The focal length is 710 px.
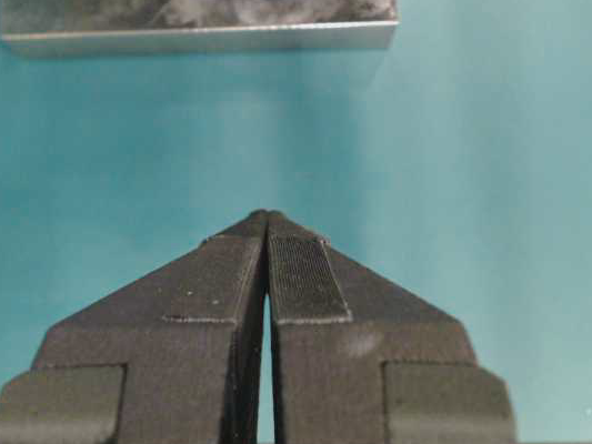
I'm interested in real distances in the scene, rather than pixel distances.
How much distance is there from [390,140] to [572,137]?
71mm

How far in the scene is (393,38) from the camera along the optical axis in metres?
0.280

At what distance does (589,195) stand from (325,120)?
0.105 m

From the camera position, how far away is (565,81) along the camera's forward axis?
0.912ft

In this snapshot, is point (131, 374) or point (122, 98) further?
point (122, 98)

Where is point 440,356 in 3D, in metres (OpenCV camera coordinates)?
(0.017, 0.016, 0.082)

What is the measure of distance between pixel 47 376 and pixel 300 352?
0.093ft

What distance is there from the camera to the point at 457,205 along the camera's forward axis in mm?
273

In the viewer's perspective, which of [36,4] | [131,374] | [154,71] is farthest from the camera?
[154,71]

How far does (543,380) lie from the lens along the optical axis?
0.266 metres

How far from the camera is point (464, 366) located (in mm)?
80

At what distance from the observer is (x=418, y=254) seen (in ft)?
0.888

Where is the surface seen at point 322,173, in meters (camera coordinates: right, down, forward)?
(0.010, -0.019, 0.274)

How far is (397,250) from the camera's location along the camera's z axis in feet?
0.889

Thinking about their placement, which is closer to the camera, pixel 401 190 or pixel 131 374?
pixel 131 374

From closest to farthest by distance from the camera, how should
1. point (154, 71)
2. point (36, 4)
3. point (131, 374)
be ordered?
point (131, 374), point (36, 4), point (154, 71)

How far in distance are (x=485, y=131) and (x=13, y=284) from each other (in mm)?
192

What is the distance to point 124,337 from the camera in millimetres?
84

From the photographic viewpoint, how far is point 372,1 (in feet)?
0.847

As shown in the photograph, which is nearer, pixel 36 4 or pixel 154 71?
pixel 36 4

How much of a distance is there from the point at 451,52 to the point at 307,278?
197mm

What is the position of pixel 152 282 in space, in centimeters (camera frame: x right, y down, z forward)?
(-2.1, 0.9, 10.6)
